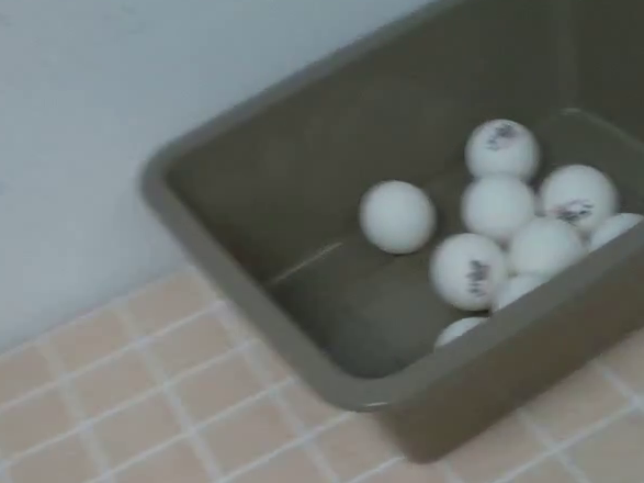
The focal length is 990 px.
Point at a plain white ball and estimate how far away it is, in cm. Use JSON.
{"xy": [496, 206], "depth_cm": 52.0}
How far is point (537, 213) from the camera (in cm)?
52.5
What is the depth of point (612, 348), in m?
0.490
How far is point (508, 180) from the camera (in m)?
0.530
